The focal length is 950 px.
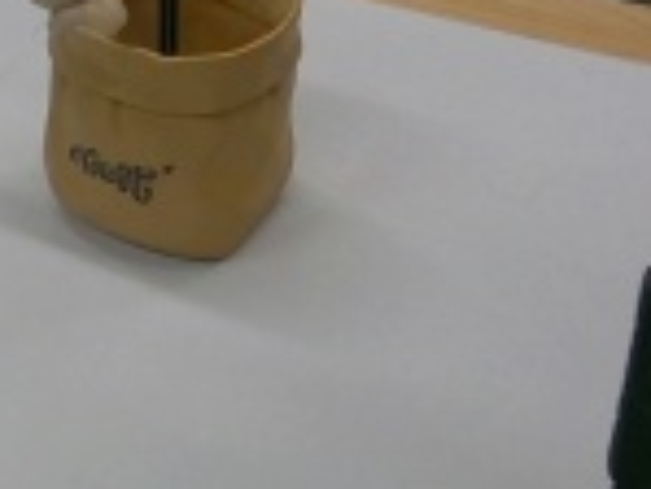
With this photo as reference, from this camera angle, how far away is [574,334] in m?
0.301

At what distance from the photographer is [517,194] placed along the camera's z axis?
353 millimetres

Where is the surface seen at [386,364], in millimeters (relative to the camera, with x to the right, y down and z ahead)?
(16, 35, 285)

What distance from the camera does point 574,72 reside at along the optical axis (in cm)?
42.0

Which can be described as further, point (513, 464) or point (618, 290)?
point (618, 290)

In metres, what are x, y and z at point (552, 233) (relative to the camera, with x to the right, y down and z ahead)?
(0.072, -0.004, 0.337)

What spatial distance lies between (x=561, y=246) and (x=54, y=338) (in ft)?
0.547

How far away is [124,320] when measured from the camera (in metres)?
0.289

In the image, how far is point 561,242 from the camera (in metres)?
0.334

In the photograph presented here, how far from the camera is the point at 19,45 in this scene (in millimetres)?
413

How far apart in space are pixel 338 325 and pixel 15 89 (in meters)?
0.184

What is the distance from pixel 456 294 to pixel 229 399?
83 mm

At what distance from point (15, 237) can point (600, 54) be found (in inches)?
10.19

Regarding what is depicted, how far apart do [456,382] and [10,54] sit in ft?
0.817

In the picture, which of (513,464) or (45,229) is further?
(45,229)

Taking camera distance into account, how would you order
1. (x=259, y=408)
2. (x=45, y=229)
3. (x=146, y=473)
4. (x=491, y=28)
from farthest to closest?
(x=491, y=28) → (x=45, y=229) → (x=259, y=408) → (x=146, y=473)

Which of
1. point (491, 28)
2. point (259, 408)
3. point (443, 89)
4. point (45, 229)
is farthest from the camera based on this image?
point (491, 28)

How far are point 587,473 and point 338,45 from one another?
0.747ft

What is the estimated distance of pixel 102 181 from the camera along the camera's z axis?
0.294m

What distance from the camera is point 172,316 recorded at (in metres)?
0.292

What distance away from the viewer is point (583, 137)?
15.06 inches

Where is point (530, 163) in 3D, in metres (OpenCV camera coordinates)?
(0.071, -0.029, 0.367)

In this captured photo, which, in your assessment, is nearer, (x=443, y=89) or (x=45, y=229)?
(x=45, y=229)
